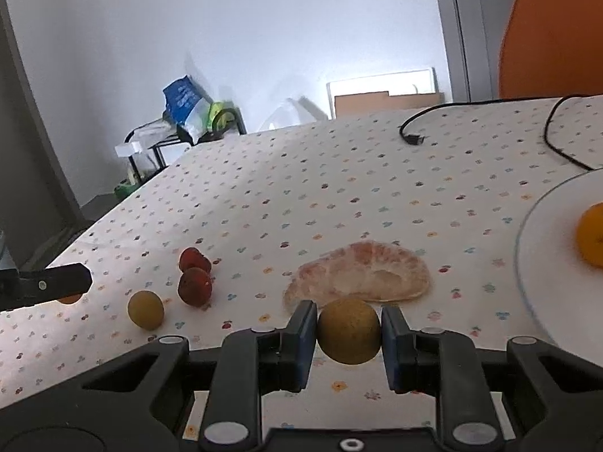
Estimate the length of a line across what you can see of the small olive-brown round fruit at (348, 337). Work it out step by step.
Real size ≈ 2.0 cm
Edges: (348, 298), (348, 364)
Apparent size = 364 - 298 = 66 px
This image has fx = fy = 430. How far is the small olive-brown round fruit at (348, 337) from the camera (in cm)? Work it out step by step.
Distance = focal length × real size / apparent size = 430 × 2.0 / 66 = 13.0 cm
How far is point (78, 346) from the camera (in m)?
0.258
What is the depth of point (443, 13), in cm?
149.1
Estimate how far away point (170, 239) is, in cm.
37.5
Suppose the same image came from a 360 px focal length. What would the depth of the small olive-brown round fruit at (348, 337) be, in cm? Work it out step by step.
Distance = focal length × real size / apparent size = 360 × 2.0 / 66 = 10.9 cm
